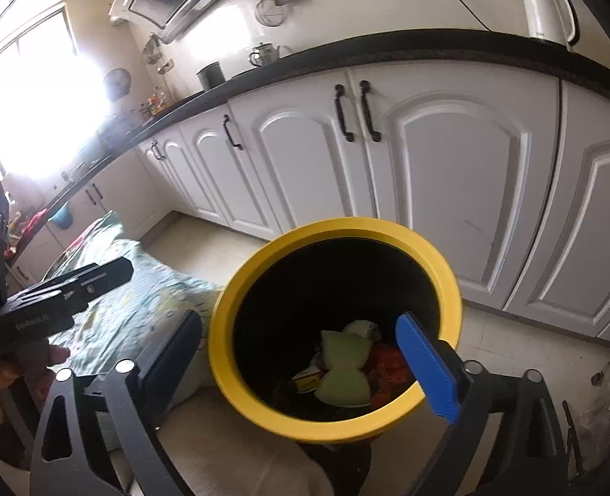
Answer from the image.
> Find the depth of the yellow-rimmed bin at (240, 301). (in mm)
306
> Please give distance of pixel (321, 308) from the yellow-rimmed bin at (240, 301). (in mm)
156
> Distance of pixel (397, 149) from the lens in mm?
445
> Please tell me the depth of pixel (168, 348) as seen from the camera. (in mm)
79
